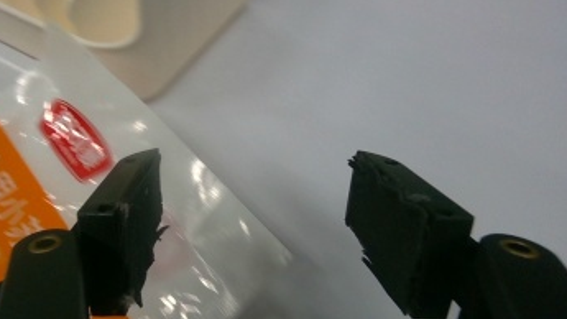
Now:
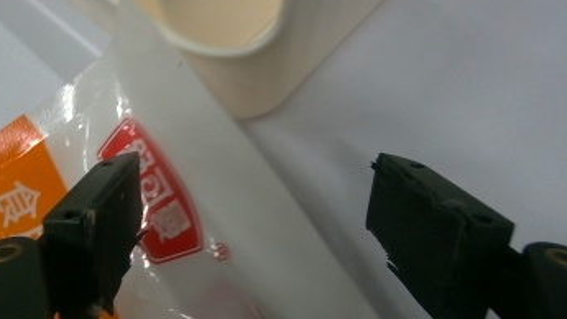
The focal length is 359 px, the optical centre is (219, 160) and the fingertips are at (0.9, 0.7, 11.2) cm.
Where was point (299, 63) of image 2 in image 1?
[170, 59]
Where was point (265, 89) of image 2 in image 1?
[148, 75]
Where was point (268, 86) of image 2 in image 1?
[150, 72]
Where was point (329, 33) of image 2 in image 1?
[190, 42]
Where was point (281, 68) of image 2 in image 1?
[155, 59]
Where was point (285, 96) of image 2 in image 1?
[166, 83]
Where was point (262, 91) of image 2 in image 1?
[146, 76]
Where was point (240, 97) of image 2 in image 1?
[132, 79]
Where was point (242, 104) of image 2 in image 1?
[135, 88]
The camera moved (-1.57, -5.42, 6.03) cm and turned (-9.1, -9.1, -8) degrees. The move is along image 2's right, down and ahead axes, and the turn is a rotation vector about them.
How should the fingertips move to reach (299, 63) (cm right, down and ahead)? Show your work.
Same point in image 1: (170, 59)
Lens distortion: small
With the camera's turn undone = (170, 59) rotated by (9.1, 9.1, 8) degrees = (245, -7)
Disparity in y = -7 - 63 = -70 px
Pixels from centre = -7 - 160 = -167 px
Depth = (focal length · move down - pixels from centre · move ahead) / disparity = (359 · (-5.42) - (-167) · 6.03) / (-70) = (-1945.78 - (-1007.01)) / (-70) = -938.77 / (-70) = 13.4 cm
Right of the camera = (x - centre x) · depth / focal length = (299 - 219) · 13.4 / 359 = 3.0 cm
Down from the camera = (y - centre y) · depth / focal length = (63 - 160) · 13.4 / 359 = -3.6 cm
From the fingertips = (right, down, depth) - fingertips = (3.0, -3.6, 13.4) - (0.9, 0.7, 11.2) = (2.1, -4.3, 2.2) cm
Between the fingers? no
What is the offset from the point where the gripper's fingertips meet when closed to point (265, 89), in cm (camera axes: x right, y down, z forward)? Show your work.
Same point in image 1: (148, 75)
Lens distortion: small
With the camera's turn undone = (148, 75) rotated by (9.1, 9.1, 8) degrees = (221, 8)
Disparity in y = 8 - 89 = -81 px
Pixels from centre = 8 - 160 = -152 px
Depth = (focal length · move down - pixels from centre · move ahead) / disparity = (359 · (-5.42) - (-152) · 6.03) / (-81) = (-1945.78 - (-916.56)) / (-81) = -1029.22 / (-81) = 12.7 cm
Right of the camera = (x - centre x) · depth / focal length = (265 - 219) · 12.7 / 359 = 1.6 cm
Down from the camera = (y - centre y) · depth / focal length = (89 - 160) · 12.7 / 359 = -2.5 cm
From the fingertips = (right, down, depth) - fingertips = (1.6, -2.5, 12.7) - (0.9, 0.7, 11.2) = (0.7, -3.2, 1.5) cm
Between the fingers? no
